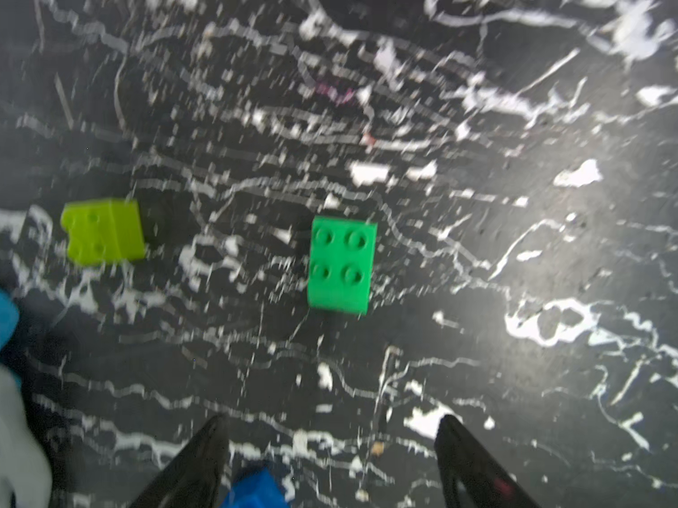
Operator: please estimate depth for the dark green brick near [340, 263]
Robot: ~148 mm
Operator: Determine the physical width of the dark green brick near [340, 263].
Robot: ~31 mm
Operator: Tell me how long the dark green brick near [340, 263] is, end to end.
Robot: ~45 mm
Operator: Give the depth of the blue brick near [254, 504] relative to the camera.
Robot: ~180 mm
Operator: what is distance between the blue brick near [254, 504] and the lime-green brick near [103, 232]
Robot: ~173 mm
